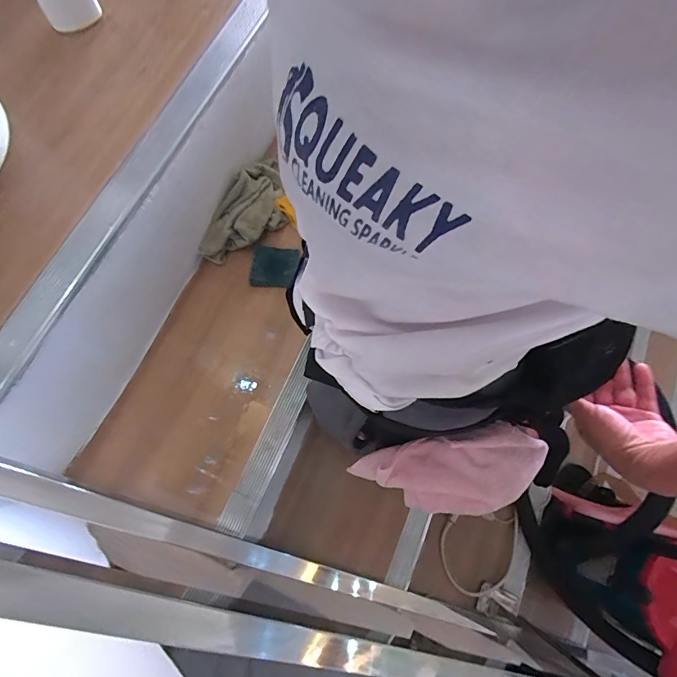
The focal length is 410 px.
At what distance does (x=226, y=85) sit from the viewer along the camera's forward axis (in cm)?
56.1

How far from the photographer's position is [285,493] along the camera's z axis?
0.746m

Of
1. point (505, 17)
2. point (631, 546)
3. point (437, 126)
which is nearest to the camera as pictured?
point (505, 17)

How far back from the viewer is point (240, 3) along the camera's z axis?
0.579 meters

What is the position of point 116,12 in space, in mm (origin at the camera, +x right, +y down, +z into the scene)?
(-312, -459, 570)

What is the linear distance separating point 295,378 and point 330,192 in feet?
1.610

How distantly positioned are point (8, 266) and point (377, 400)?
457mm

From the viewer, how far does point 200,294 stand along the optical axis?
67.3 cm

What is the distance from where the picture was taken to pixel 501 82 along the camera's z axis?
0.351 ft

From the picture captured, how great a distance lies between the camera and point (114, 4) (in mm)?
573

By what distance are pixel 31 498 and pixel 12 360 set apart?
159 mm

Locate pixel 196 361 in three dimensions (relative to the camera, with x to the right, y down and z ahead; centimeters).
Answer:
(-22.7, 3.6, 64.7)

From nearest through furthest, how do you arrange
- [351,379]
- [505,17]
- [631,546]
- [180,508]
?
[505,17], [351,379], [180,508], [631,546]

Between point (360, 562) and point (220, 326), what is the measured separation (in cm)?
47.2

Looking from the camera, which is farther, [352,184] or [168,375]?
[168,375]

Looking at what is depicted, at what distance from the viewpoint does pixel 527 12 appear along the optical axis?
0.098 meters

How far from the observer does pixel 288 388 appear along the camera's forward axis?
63.2cm

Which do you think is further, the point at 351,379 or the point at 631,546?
the point at 631,546

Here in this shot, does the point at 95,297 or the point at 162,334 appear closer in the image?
the point at 95,297

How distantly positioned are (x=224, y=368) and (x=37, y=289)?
0.269m

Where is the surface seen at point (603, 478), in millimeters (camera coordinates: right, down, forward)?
(725, 383, 1109)

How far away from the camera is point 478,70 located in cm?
11.0

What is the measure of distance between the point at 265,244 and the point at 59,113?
31.6 centimetres
